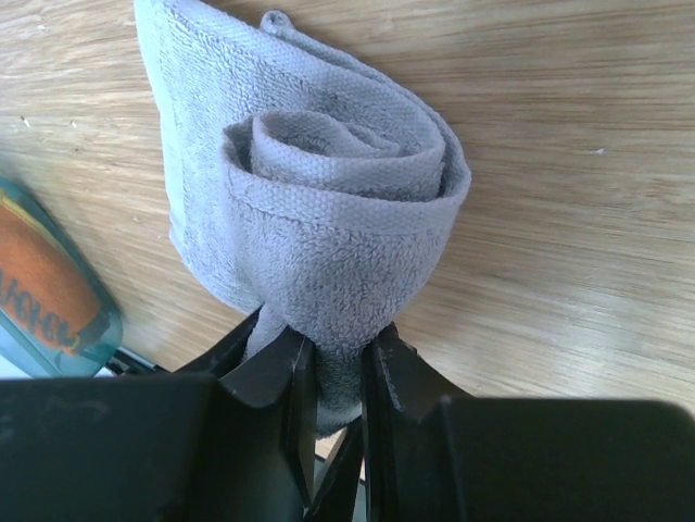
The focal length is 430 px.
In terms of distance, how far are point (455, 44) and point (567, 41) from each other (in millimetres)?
25

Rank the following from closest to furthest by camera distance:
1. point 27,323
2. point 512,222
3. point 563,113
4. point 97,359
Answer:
1. point 563,113
2. point 512,222
3. point 27,323
4. point 97,359

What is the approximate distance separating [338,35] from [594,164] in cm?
7.6

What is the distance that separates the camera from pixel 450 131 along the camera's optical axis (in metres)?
0.114

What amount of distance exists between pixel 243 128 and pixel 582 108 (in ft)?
0.283

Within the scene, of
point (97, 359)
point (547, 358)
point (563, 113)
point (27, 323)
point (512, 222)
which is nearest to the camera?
point (563, 113)

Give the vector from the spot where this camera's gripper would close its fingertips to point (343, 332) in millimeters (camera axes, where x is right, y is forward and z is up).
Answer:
(1, -38, -1)

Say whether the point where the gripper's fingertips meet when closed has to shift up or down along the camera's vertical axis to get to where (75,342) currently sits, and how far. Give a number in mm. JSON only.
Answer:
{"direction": "down", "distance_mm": 56}

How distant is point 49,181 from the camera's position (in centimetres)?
31.3

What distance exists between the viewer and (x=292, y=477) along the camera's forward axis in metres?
0.065

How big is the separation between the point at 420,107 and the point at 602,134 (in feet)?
0.148

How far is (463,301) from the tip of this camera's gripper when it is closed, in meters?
0.044

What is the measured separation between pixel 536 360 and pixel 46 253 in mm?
391

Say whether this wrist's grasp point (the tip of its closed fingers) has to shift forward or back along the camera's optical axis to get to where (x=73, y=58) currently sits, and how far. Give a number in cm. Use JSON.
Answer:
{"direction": "forward", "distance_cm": 5.1}

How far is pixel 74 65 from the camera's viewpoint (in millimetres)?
203

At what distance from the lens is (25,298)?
349 millimetres

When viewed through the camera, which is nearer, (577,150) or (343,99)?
(577,150)

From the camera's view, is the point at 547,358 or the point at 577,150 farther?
the point at 547,358

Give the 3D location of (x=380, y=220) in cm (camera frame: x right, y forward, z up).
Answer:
(0.7, 9.5, 0.9)

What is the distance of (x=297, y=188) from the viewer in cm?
9.4

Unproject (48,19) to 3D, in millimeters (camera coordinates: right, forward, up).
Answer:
(-138, 193, 110)

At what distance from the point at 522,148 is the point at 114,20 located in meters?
0.165

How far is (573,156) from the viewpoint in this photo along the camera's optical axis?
0.104 meters

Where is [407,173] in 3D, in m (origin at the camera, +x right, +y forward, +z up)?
(0.014, 0.102, 0.021)

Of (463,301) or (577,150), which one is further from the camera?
(463,301)

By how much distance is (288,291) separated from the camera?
108 millimetres

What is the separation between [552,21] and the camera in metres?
0.090
